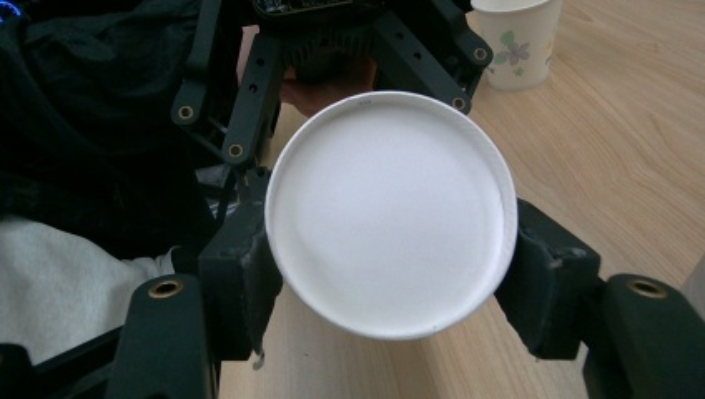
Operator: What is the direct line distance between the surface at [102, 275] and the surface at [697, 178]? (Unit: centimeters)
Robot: 41.7 centimeters.
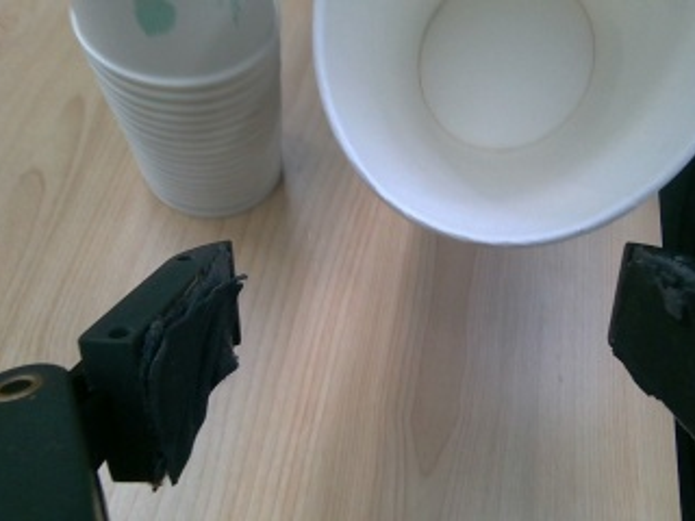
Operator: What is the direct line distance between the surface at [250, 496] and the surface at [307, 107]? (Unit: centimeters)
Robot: 20.9 centimeters.
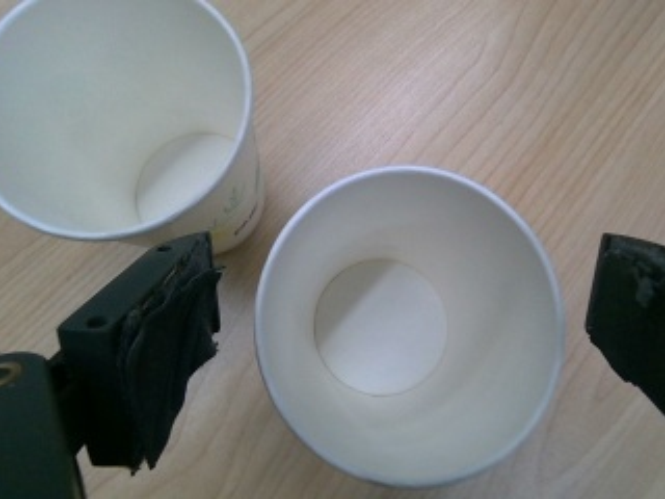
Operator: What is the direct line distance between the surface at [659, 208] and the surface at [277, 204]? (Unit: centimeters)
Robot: 16.5 centimeters.
